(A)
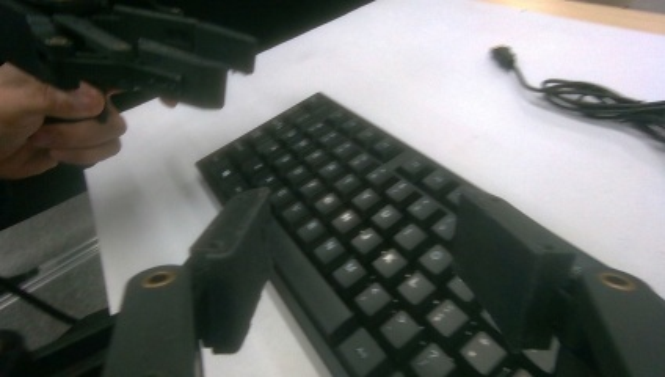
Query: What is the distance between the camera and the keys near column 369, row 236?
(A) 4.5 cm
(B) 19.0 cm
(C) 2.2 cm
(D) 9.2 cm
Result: (B) 19.0 cm
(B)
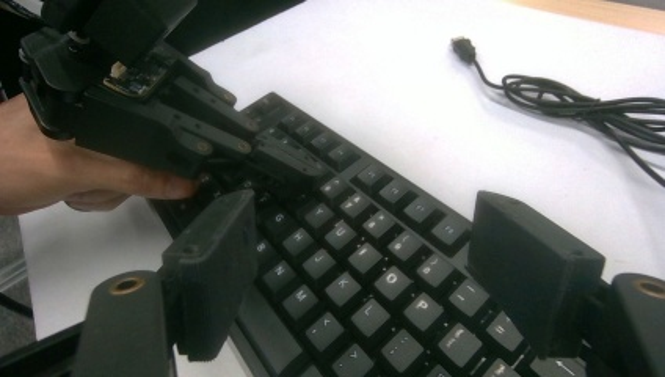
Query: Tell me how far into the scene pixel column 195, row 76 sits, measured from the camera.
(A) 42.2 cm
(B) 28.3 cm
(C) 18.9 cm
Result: (C) 18.9 cm
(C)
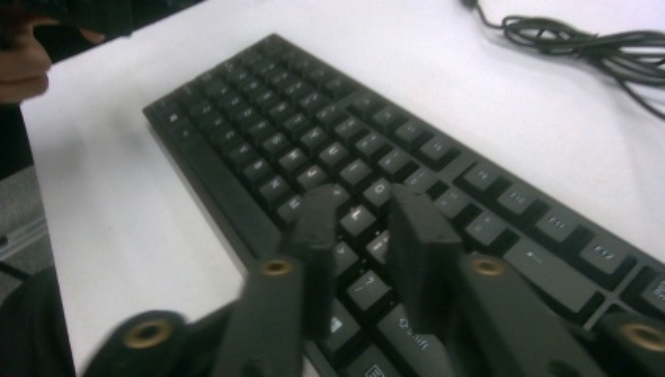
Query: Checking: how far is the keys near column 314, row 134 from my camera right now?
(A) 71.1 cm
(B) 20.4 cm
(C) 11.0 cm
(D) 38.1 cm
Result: (B) 20.4 cm
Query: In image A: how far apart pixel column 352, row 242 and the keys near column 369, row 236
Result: 1.0 cm.
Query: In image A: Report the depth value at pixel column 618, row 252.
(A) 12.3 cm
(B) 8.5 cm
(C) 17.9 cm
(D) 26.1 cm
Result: (C) 17.9 cm
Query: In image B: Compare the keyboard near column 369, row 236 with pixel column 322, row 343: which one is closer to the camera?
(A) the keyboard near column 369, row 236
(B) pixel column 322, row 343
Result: (B) pixel column 322, row 343
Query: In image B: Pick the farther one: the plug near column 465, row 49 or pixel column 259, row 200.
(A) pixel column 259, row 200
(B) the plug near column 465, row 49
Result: (B) the plug near column 465, row 49
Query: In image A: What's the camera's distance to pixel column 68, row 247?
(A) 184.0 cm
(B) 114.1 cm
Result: (B) 114.1 cm
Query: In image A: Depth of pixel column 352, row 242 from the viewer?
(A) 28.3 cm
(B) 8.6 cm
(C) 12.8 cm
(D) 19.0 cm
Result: (D) 19.0 cm
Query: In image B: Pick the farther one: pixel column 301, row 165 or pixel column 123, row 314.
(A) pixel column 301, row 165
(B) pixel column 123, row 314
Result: (A) pixel column 301, row 165
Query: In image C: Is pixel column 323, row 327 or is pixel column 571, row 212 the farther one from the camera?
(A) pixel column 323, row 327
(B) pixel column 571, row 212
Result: (B) pixel column 571, row 212
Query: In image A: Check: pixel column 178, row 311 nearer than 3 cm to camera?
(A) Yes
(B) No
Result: (B) No
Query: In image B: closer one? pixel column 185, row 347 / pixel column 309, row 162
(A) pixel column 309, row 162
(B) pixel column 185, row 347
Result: (B) pixel column 185, row 347
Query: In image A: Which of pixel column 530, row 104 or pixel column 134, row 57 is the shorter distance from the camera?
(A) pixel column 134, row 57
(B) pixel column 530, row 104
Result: (A) pixel column 134, row 57
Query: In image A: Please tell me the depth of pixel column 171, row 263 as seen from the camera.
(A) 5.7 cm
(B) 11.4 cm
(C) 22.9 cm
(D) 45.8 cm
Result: (C) 22.9 cm
